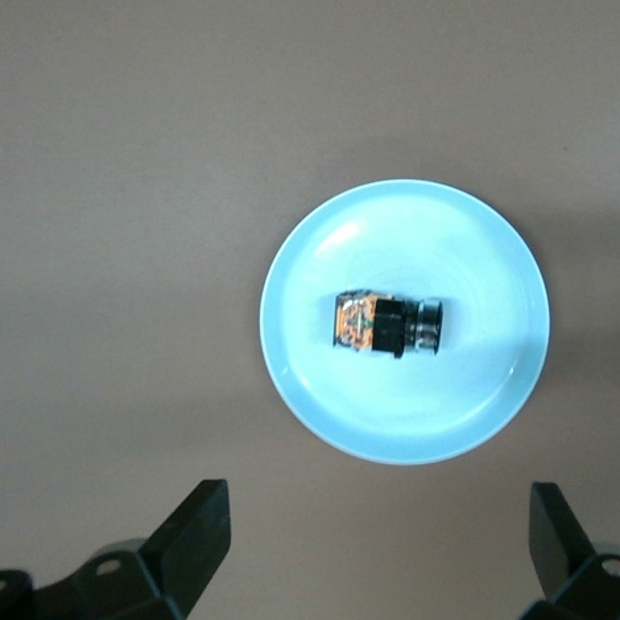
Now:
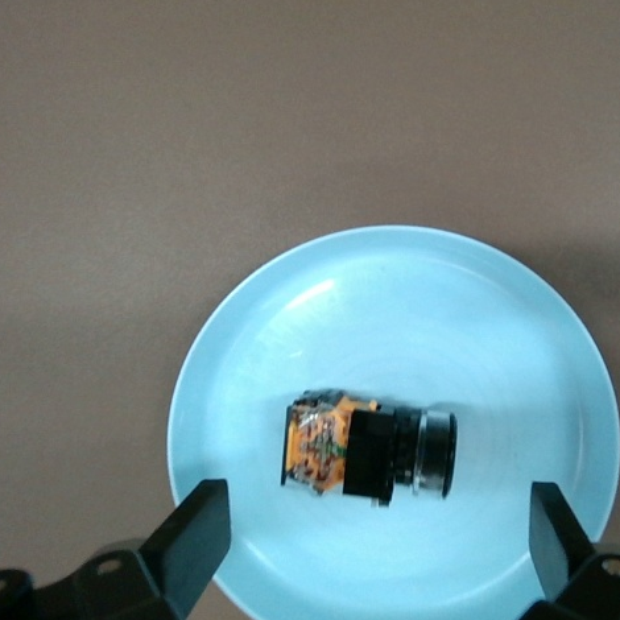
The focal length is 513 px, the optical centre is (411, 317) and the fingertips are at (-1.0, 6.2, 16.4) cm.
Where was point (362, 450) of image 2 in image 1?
[382, 323]
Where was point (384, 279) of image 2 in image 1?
[397, 215]
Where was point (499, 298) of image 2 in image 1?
[472, 228]
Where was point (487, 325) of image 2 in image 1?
[464, 245]
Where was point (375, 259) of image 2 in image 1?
[390, 202]
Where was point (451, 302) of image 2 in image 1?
[442, 231]
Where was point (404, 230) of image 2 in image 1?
[409, 182]
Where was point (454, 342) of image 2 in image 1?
[442, 256]
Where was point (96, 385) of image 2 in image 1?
[209, 290]
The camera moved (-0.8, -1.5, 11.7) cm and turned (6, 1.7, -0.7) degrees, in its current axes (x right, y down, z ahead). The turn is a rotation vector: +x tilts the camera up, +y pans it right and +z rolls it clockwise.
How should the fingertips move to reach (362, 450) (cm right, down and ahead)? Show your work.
Same point in image 1: (382, 323)
Lens distortion: small
Corrected for the turn = (382, 323) rotated by (-6, -1.7, 0.7) degrees = (366, 377)
Disparity in y = 377 − 450 = -73 px
Pixels from centre = 377 − 317 = 60 px
Depth = (focal length × move down − pixels from centre × move ahead) / disparity = (513 × (-1.5) − 60 × 11.7) / (-73) = (-769.5 − 702) / (-73) = -1471.5 / (-73) = 20.2 cm
Right of the camera = (x − centre x) × depth / focal length = (362 − 411) × 20.2 / 513 = -1.9 cm
Down from the camera = (y − centre y) × depth / focal length = (450 − 317) × 20.2 / 513 = 5.2 cm
Offset = (right, down, depth) − fingertips = (-1.9, 5.2, 20.2) − (-1.0, 6.2, 16.4) = (-0.9, -1.0, 3.8) cm
Between the fingers? no
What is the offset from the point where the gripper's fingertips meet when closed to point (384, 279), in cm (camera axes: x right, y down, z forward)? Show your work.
Same point in image 1: (397, 215)
Lens distortion: small
Corrected for the turn = (397, 215) rotated by (-6, -1.7, 0.7) degrees = (383, 270)
Disparity in y = 270 − 279 = -9 px, too small to triangulate
Estimated depth ≈ 21.3 cm
Right of the camera = (x − centre x) × depth / focal length = (384 − 411) × 21.3 / 513 = -1.1 cm
Down from the camera = (y − centre y) × depth / focal length = (279 − 317) × 21.3 / 513 = -1.6 cm
Offset = (right, down, depth) − fingertips = (-1.1, -1.6, 21.3) − (-1.0, 6.2, 16.4) = (-0.1, -7.8, 4.9) cm
Between the fingers? no
